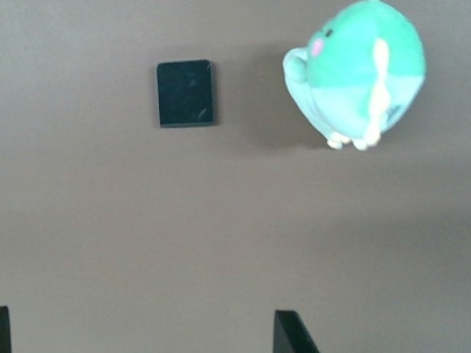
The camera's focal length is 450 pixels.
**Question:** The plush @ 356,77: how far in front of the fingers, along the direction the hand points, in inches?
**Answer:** 9.5

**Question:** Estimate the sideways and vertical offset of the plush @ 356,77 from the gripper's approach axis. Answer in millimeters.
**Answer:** right 172 / up 103

